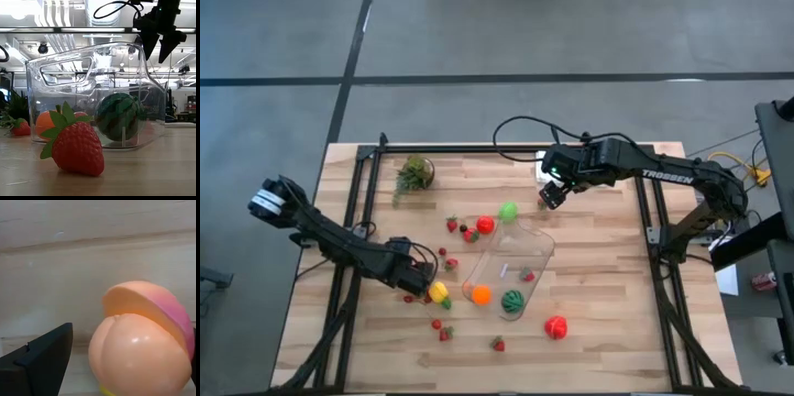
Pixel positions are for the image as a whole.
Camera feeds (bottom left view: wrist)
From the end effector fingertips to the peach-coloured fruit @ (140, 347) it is 4 centimetres.
